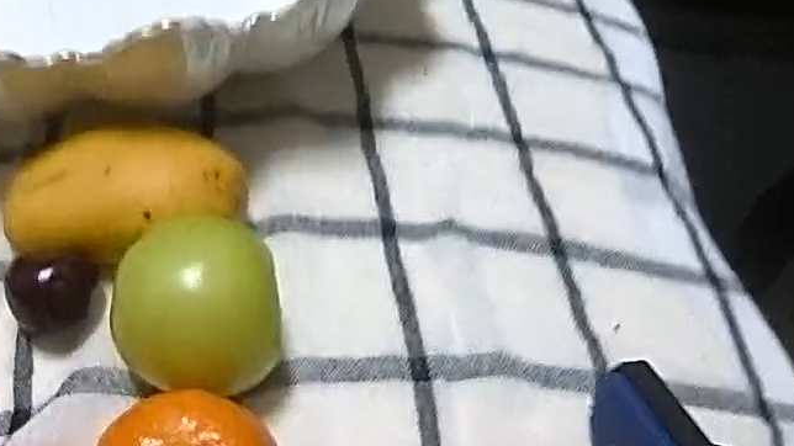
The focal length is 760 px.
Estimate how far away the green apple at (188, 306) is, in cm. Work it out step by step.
Real size: about 4.2 cm
Edge pixels: (111, 306), (279, 306)
Apparent size = 279 - 111 = 168 px
Distance from the camera = focal length * real size / apparent size = 760 * 4.2 / 168 = 19.0 cm
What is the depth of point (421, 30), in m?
0.333
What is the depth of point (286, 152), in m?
0.276
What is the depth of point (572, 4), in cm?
35.9
